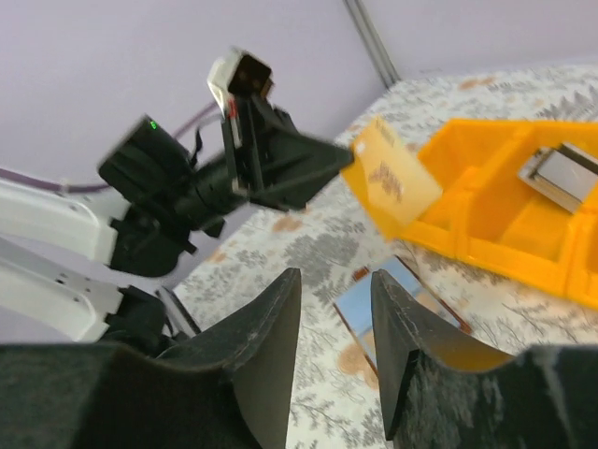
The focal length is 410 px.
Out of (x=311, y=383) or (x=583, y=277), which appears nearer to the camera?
(x=583, y=277)

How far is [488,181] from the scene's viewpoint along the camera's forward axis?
0.409 meters

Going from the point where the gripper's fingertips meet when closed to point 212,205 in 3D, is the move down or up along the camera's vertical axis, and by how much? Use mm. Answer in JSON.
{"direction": "up", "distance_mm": 38}

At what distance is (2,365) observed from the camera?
3.5 centimetres

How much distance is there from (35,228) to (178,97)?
0.456 meters

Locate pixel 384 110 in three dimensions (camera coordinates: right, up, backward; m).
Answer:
(0.192, 0.253, -0.887)

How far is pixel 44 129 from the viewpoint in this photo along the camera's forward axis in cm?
70.4

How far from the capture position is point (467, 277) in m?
0.432

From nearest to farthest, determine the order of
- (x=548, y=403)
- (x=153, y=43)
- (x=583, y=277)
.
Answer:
(x=548, y=403) < (x=583, y=277) < (x=153, y=43)

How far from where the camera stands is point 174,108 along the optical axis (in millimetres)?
793

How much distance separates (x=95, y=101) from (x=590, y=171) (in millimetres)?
749

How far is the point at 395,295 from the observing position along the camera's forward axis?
11.1 centimetres

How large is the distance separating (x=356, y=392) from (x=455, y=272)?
0.172m

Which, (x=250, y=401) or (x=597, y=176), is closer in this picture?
(x=250, y=401)

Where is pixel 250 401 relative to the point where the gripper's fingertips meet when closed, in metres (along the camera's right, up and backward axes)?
(-0.021, -0.009, 0.081)

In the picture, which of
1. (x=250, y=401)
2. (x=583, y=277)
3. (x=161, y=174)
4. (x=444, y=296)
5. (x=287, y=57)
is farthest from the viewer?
(x=287, y=57)

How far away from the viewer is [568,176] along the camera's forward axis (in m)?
0.396

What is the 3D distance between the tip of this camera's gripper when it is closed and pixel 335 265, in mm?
436

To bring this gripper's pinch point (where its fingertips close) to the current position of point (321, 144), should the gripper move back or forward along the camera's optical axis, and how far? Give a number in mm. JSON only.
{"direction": "forward", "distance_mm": 175}

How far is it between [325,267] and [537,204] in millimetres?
292

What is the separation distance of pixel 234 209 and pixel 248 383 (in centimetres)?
34.6

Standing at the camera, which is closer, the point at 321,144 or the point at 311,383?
the point at 321,144

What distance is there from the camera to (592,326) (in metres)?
0.320

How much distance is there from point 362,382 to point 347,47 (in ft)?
2.576

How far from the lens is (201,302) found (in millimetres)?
716

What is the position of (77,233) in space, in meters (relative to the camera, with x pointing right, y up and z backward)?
(-0.212, -0.009, -0.408)

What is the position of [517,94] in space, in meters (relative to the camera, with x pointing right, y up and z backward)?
(0.366, 0.219, -0.644)
